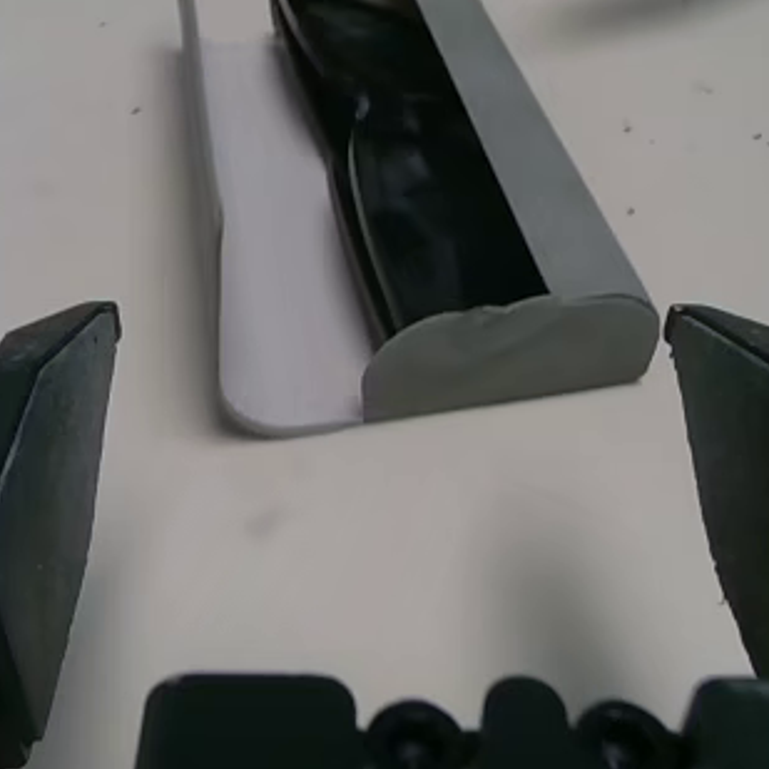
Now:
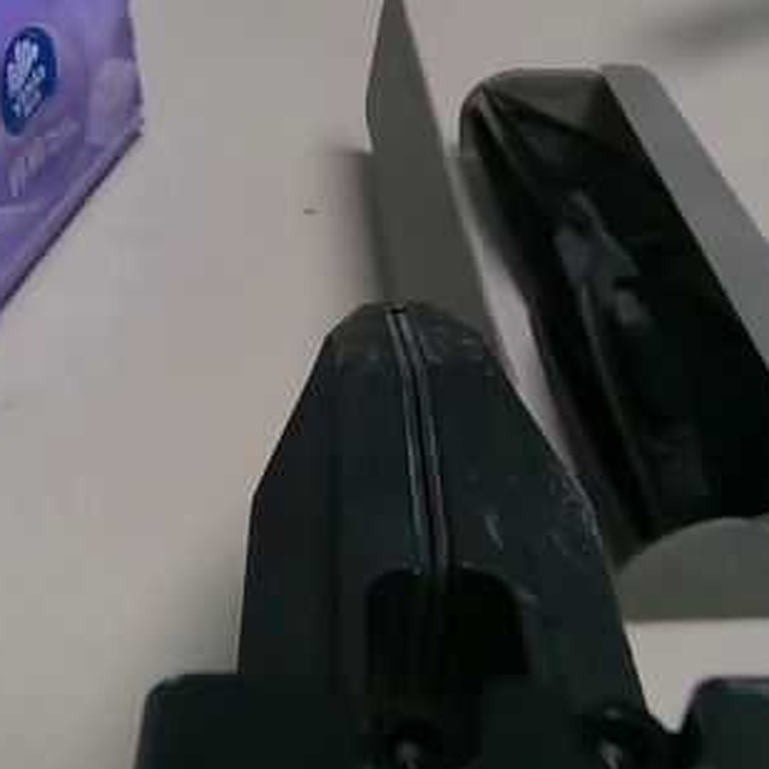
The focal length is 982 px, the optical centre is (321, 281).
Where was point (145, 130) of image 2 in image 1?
out of view
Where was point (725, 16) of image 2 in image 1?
out of view
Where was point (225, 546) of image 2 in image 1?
hidden
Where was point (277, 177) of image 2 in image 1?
[105, 83]
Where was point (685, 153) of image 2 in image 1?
[457, 14]
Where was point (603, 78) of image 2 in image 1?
out of view
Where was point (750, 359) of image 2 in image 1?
[489, 185]
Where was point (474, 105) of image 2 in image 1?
out of view
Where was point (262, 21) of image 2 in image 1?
out of view
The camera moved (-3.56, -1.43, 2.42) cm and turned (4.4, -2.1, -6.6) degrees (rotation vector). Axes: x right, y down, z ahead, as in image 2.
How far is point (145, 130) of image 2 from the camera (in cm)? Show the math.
Match in image 1: out of view, so can't triangulate
Estimated depth: about 29.6 cm
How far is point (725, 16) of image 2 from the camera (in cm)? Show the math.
Match in image 1: out of view, so can't triangulate
Estimated depth: about 36.6 cm
